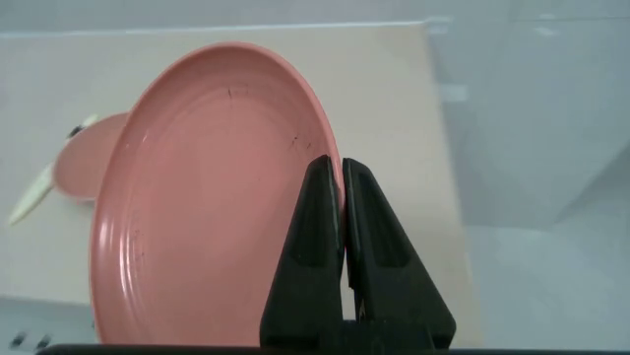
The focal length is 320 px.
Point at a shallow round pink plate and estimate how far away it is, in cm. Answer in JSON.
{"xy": [80, 168], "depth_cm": 41.2}
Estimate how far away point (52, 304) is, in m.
0.353
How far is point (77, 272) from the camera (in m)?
0.375
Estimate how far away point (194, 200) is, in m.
0.175
